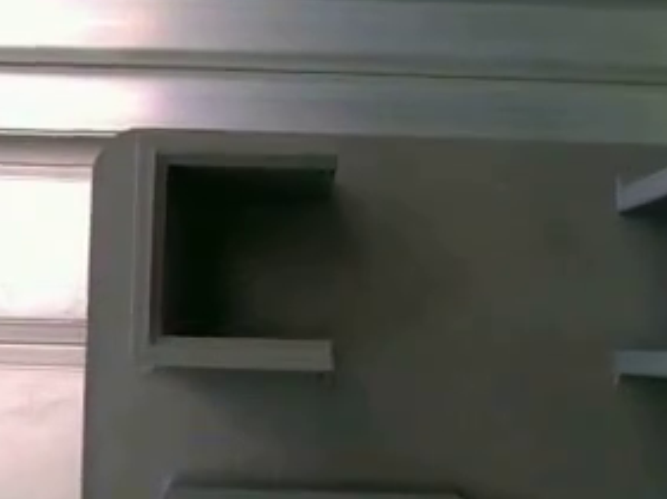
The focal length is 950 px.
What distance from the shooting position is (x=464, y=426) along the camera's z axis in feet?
0.629

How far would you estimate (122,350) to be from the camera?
0.617 ft

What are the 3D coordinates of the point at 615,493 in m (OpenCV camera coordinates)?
(0.057, 0.050, 0.193)

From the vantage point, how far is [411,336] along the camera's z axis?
193 mm

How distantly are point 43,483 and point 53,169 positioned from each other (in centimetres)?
6.6

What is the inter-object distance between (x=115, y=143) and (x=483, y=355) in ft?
0.285

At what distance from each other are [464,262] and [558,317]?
22 millimetres

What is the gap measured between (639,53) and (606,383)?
0.071 m

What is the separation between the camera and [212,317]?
0.621ft

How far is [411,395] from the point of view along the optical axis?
0.191 meters

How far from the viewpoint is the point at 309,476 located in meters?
0.188

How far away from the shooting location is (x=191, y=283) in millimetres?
185

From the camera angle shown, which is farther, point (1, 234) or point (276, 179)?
point (1, 234)

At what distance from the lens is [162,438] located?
0.186 meters

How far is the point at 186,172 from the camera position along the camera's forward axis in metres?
0.161

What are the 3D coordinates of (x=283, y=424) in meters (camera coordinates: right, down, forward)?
(-0.010, 0.035, 0.189)

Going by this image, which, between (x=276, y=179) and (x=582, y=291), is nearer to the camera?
(x=276, y=179)

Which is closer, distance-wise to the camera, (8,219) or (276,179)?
(276,179)

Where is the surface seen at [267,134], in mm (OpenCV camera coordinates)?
(-14, -24, 197)
